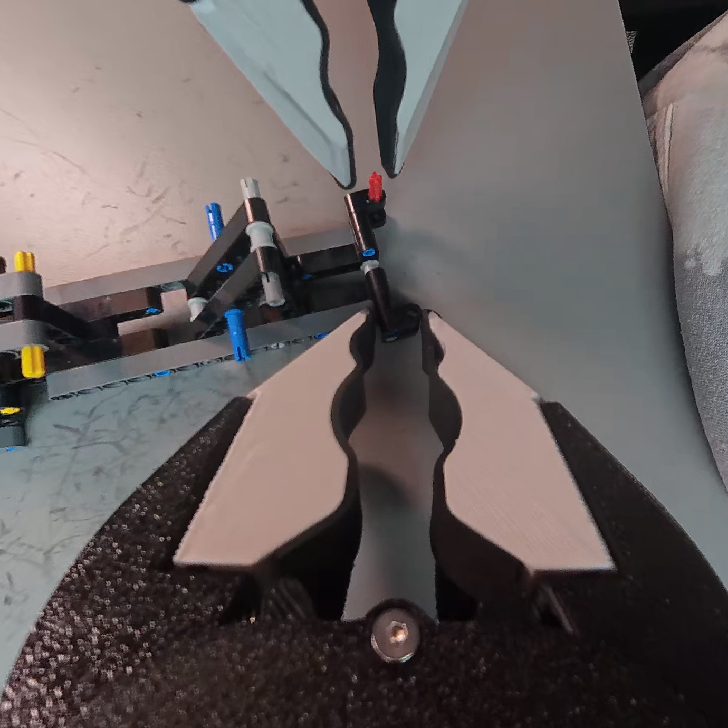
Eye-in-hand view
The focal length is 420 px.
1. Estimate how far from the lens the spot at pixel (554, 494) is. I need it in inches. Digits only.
2.8
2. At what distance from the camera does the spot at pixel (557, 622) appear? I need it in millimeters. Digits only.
57
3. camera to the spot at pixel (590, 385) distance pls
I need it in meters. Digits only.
0.148
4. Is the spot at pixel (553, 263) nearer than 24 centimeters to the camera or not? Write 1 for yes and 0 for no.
1
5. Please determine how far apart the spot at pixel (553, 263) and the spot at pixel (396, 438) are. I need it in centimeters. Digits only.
9.1
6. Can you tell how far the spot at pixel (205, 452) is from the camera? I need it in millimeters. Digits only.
85
